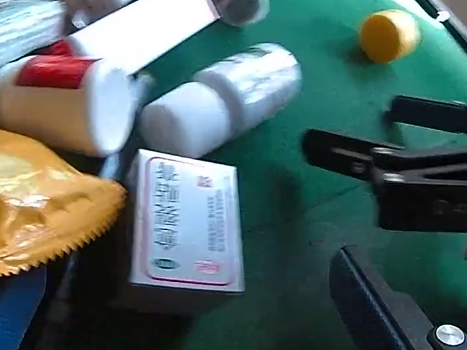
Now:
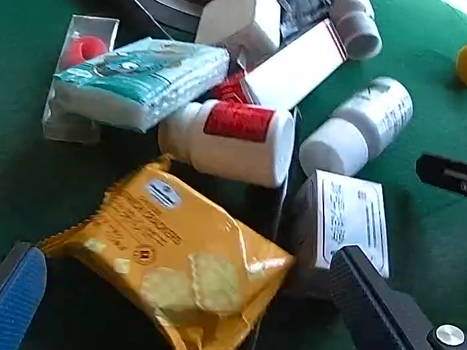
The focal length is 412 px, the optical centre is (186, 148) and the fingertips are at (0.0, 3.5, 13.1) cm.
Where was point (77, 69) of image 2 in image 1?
out of view
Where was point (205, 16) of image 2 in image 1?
out of view
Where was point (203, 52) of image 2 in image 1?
[29, 4]
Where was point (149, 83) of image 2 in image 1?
out of view
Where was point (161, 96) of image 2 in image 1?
out of view
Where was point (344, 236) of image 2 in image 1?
[175, 238]
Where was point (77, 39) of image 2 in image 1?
out of view
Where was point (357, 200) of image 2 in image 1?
[197, 189]
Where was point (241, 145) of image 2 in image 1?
[52, 97]
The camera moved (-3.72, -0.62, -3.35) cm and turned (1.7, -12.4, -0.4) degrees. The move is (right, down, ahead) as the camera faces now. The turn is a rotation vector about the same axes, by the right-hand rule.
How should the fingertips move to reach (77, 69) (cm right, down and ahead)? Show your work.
In image 1: out of view, so can't triangulate
Depth by eye ≈ 17.9 cm
Right of the camera ≈ -4.9 cm
Down from the camera ≈ -3.6 cm
Offset = (right, down, depth) - fingertips = (-4.9, -3.6, 17.9) - (0.0, 3.5, 13.1) = (-4.9, -7.1, 4.8) cm
Would the fingertips close on that exact spot? no
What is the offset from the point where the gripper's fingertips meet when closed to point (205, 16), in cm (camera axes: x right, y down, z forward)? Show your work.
In image 1: out of view, so can't triangulate
Depth by eye ≈ 24.8 cm
Right of the camera ≈ 1.2 cm
Down from the camera ≈ -8.2 cm
Offset = (right, down, depth) - fingertips = (1.2, -8.2, 24.8) - (0.0, 3.5, 13.1) = (1.2, -11.7, 11.7) cm
Would the fingertips close on that exact spot? no
